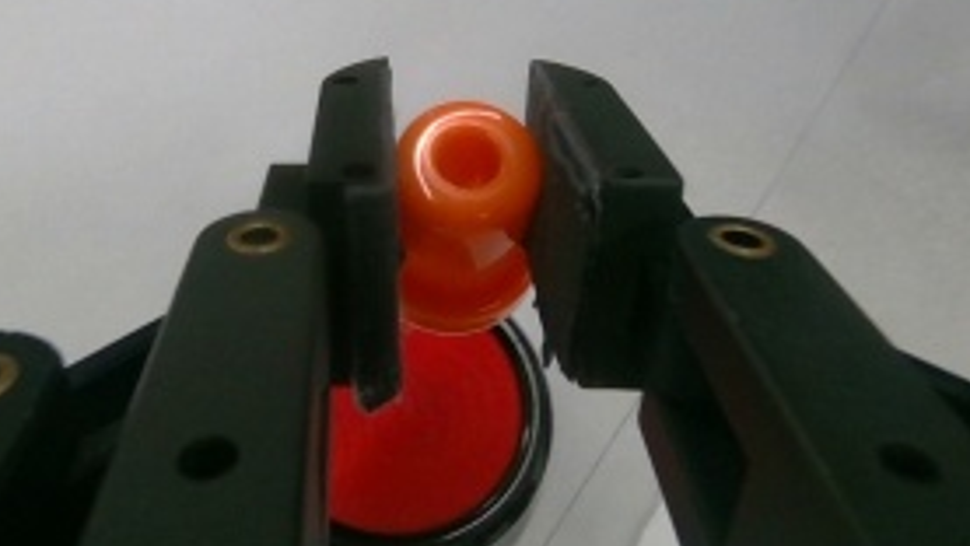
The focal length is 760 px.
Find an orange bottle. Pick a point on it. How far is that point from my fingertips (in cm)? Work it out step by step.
Where the fingertips would meet: pixel (439, 166), depth ≈ 10.8 cm
Orange bottle: pixel (463, 152), depth ≈ 10.3 cm
Ahead = object depth - fingertip depth = 10.3 - 10.8 = -0.5 cm
Right of the fingertips ≈ 0.3 cm
Down from the fingertips ≈ -0.2 cm
Straight-line distance = √(ahead² + right² + down²) = √((-0.5)² + 0.3² + (-0.2)²) = 0.6 cm
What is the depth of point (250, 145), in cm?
21.0
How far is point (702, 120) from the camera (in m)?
0.241
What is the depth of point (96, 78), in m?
0.216
